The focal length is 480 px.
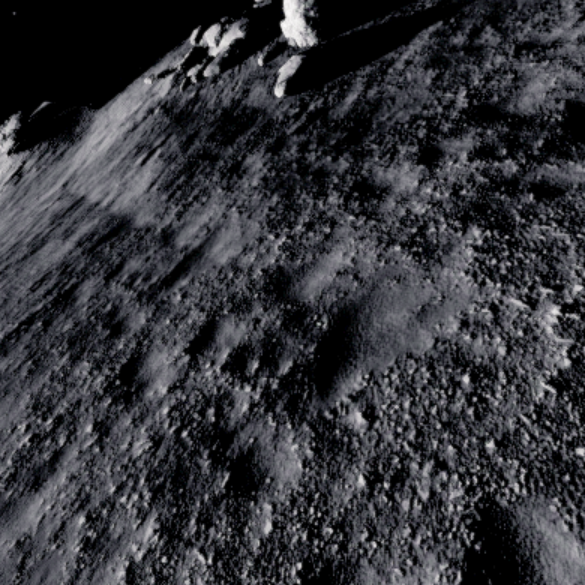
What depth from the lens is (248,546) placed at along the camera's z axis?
315 cm

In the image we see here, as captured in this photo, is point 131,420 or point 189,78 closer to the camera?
point 131,420

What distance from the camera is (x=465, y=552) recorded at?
246 cm

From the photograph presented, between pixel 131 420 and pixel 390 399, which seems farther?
pixel 131 420

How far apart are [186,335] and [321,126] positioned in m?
5.94

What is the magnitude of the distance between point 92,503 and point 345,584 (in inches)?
106

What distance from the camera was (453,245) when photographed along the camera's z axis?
16.2 feet

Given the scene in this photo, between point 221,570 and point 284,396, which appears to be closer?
point 221,570

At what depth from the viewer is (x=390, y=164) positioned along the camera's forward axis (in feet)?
24.3

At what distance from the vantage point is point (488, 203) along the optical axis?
527cm

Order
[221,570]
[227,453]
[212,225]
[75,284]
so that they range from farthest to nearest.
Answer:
[75,284]
[212,225]
[227,453]
[221,570]

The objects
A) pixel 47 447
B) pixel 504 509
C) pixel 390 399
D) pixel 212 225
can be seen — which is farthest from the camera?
pixel 212 225

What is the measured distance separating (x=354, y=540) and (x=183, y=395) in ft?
8.86

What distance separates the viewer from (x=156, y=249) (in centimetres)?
915

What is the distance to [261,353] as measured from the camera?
16.3ft

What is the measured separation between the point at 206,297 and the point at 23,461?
287 centimetres

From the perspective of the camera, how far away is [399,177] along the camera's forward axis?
687cm

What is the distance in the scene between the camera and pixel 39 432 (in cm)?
577

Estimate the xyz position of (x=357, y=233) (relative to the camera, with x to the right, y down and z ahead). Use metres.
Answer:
(0.84, -0.72, 6.13)

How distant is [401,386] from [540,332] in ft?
3.69

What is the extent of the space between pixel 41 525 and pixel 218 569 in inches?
86.6

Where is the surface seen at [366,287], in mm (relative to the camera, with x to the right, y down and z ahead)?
(799, -40, 5063)

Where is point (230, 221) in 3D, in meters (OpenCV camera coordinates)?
(-1.02, -1.17, 8.47)
